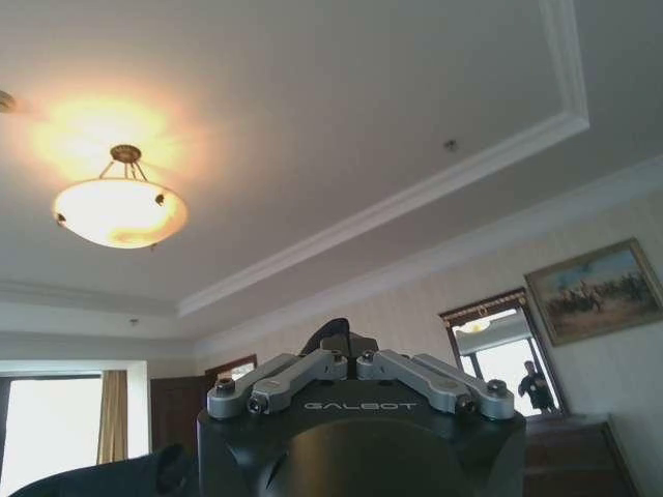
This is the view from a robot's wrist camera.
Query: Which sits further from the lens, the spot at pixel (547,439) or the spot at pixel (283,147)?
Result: the spot at pixel (547,439)
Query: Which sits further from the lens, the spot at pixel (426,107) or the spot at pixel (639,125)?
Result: the spot at pixel (639,125)
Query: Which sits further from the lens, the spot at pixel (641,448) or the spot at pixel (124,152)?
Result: the spot at pixel (641,448)
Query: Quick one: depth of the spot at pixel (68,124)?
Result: approx. 175 centimeters
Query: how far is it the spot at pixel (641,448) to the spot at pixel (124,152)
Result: approx. 357 centimeters
